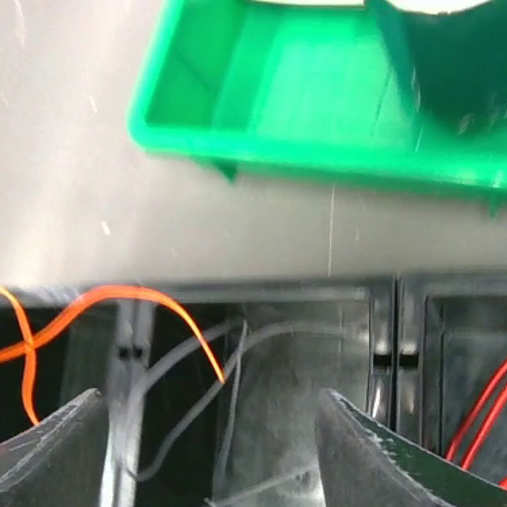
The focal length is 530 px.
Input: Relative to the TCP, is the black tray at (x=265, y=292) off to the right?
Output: yes
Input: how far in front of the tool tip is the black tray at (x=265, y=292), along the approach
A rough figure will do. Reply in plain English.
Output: Along where the gripper points, the separation between its tips and the black tray at (x=265, y=292) is 8 cm.
